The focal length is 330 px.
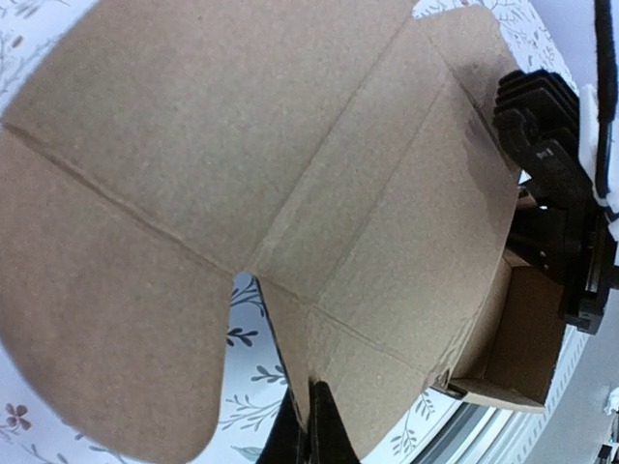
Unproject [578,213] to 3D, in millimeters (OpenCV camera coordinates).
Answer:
(129, -7, 120)

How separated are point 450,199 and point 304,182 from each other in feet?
0.216

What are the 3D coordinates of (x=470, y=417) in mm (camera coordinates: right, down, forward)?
(127, 148, 206)

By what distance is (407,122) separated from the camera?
0.118 metres

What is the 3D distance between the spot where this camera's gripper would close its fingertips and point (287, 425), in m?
0.025

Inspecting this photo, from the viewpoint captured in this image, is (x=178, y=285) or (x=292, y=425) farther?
(x=178, y=285)

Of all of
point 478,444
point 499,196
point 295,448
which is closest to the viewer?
point 295,448

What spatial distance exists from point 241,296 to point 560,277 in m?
0.179

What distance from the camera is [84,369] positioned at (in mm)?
94

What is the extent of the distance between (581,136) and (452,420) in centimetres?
21.3

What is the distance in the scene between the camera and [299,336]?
0.095 m

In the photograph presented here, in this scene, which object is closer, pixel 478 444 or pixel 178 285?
pixel 178 285

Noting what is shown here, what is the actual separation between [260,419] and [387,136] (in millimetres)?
140

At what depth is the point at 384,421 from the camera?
116 mm

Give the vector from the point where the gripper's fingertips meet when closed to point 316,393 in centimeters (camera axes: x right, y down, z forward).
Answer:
(0.2, -0.7, -0.9)

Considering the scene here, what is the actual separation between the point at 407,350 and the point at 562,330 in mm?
131

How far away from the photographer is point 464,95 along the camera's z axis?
0.133 metres

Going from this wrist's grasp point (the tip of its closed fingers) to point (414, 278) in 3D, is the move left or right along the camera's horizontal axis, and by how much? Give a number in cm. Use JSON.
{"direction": "right", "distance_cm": 4.1}

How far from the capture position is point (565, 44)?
379 mm

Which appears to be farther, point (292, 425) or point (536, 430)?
point (536, 430)

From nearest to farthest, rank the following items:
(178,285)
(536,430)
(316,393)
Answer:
1. (316,393)
2. (178,285)
3. (536,430)

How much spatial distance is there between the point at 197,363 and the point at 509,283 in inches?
8.28

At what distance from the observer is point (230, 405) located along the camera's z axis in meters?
0.137

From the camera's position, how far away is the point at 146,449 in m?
0.111

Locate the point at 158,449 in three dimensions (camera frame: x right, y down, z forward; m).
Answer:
(-0.066, 0.099, 0.113)

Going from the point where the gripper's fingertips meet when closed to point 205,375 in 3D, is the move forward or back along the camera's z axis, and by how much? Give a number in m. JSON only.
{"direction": "forward", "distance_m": 0.030}

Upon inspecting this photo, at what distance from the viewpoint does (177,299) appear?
10.6cm
